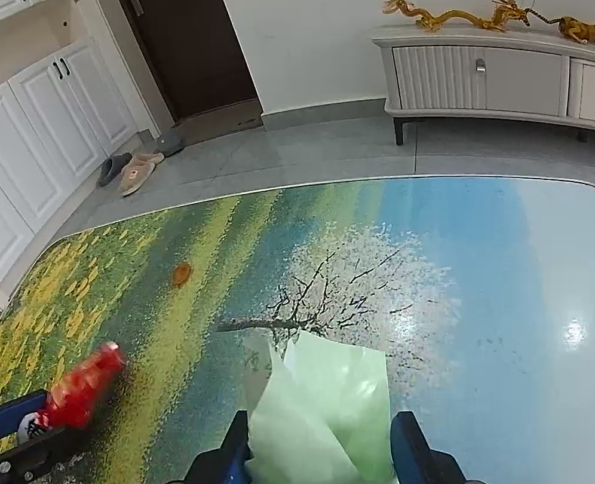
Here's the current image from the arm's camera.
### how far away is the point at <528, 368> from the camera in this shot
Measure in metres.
0.126

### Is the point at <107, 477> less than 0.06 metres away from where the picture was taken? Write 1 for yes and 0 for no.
0

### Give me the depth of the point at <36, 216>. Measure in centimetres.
164.8

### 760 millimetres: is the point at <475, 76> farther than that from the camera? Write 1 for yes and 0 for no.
1

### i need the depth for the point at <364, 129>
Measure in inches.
57.6

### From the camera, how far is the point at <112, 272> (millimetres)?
281

